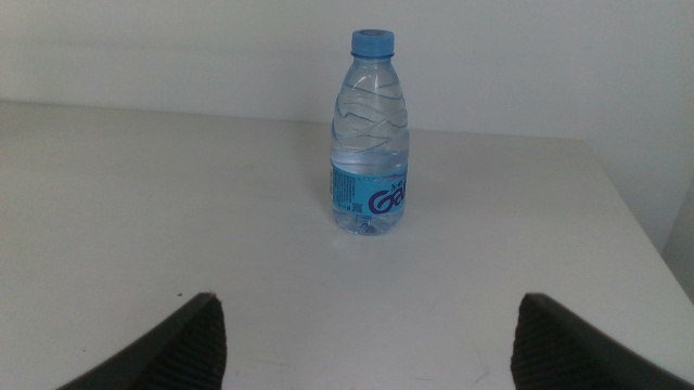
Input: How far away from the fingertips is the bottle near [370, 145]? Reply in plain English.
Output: The bottle near [370, 145] is 27.2 cm away.
